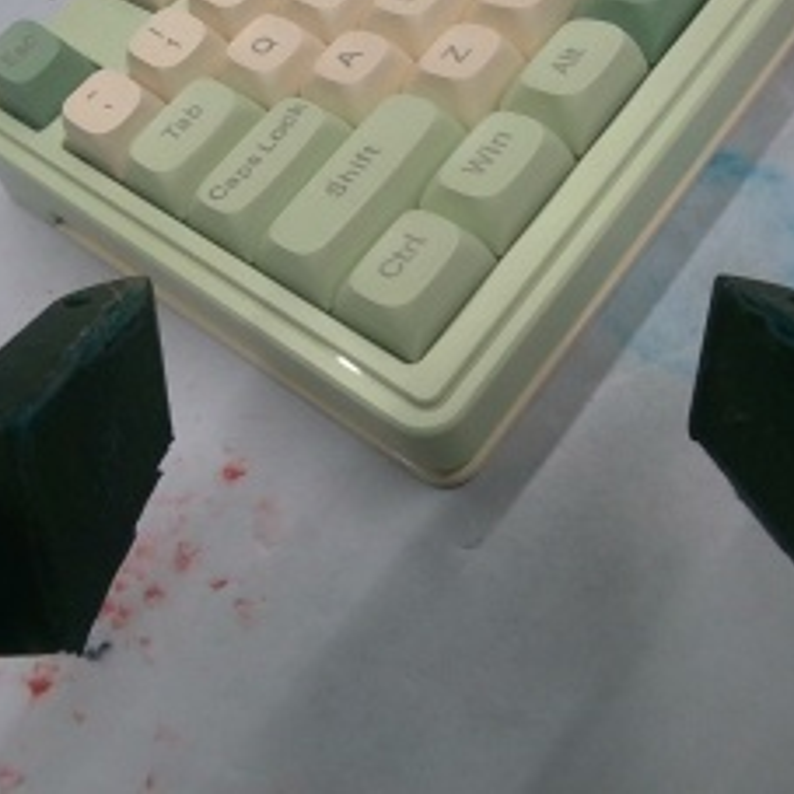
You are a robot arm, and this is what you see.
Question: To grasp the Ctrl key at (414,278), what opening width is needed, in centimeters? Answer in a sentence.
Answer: Measured across, the Ctrl key at (414,278) comes to 1.7 cm.

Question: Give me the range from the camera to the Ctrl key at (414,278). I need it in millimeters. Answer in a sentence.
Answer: The Ctrl key at (414,278) has a depth from the camera of 118 mm.

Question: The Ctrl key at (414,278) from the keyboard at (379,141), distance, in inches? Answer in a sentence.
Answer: A string stretched from the Ctrl key at (414,278) to the keyboard at (379,141) would measure 1.2 in.

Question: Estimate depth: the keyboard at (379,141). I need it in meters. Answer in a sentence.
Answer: The range from the camera to the keyboard at (379,141) is 0.132 m.

